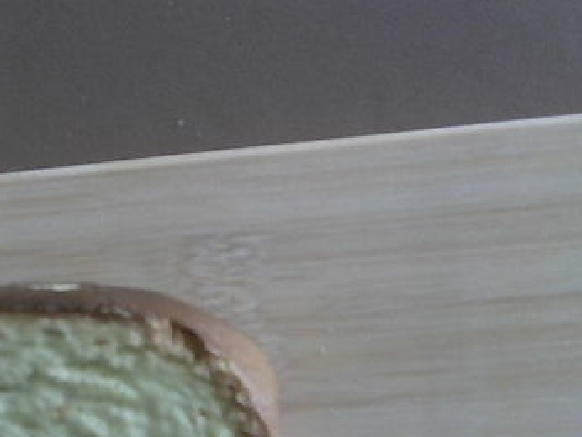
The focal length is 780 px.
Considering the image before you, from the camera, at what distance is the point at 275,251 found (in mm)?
162

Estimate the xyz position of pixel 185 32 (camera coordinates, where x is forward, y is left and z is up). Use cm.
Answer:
(17.6, 2.4, 4.3)

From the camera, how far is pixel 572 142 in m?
0.164

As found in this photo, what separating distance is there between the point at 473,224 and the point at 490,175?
10 mm

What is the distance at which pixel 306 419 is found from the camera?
0.536 feet

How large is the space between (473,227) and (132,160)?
7.2 centimetres

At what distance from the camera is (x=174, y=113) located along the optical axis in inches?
6.95

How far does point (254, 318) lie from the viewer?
0.532ft

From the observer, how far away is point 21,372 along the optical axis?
13.9 centimetres

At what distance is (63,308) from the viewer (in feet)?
0.461

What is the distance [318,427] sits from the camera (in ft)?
0.536

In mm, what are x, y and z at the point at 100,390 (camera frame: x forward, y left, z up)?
(139, 35, -32)

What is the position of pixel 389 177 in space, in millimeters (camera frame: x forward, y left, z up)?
(163, -20, 8)

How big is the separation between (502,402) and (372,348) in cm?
2.8

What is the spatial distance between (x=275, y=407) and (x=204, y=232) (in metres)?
0.038

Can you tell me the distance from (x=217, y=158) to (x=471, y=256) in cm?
5.5

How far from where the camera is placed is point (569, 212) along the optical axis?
0.539ft
